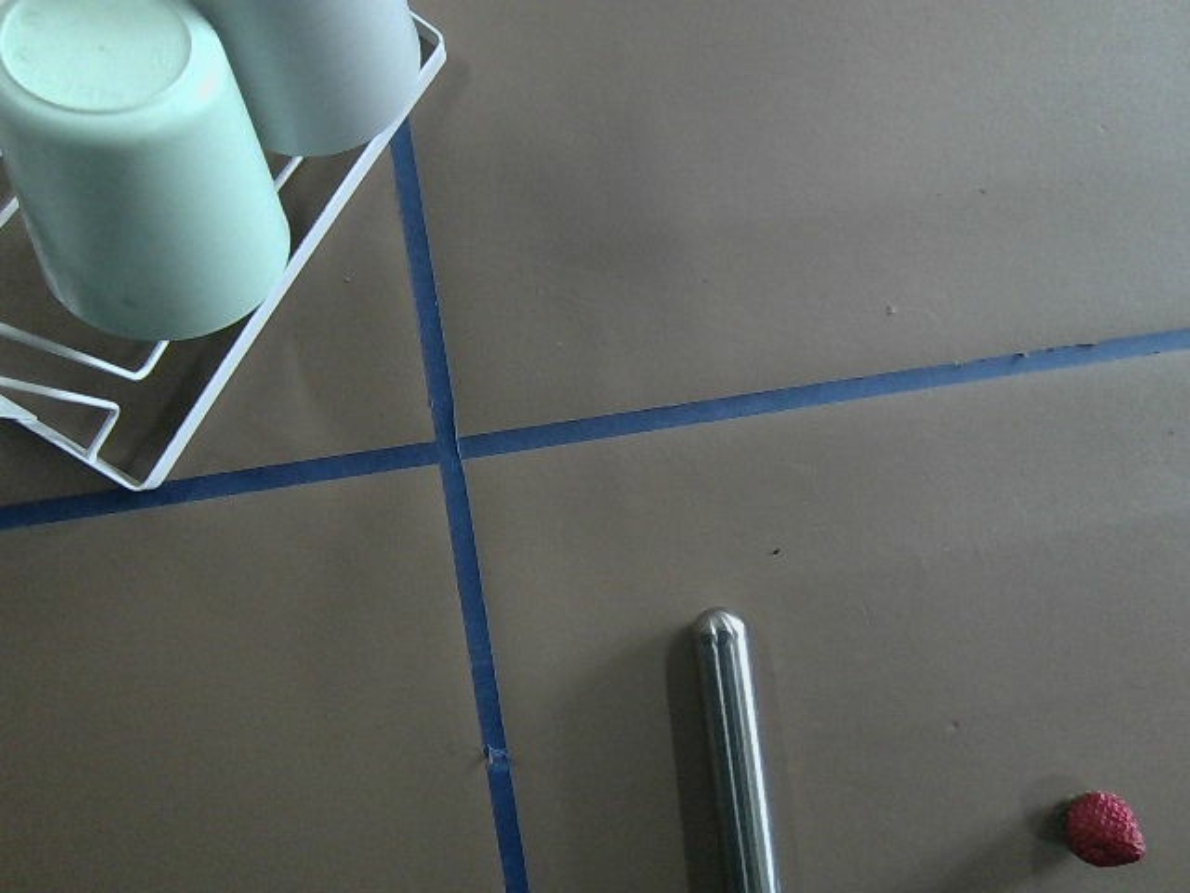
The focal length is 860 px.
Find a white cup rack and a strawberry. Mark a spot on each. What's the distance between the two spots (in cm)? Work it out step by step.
White cup rack: pixel (88, 454), depth ~ 34.7 cm
Strawberry: pixel (1105, 838), depth ~ 37.2 cm
Gap in the image plane ~ 45.6 cm
Depth gap = 37.2 - 34.7 = 2.5 cm
Distance = sqrt(gap in the image plane**2 + depth gap**2) = sqrt(45.6**2 + 2.5**2) = 45.7 cm
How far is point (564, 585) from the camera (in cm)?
37.4
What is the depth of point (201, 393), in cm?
35.8
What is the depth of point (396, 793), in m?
0.365
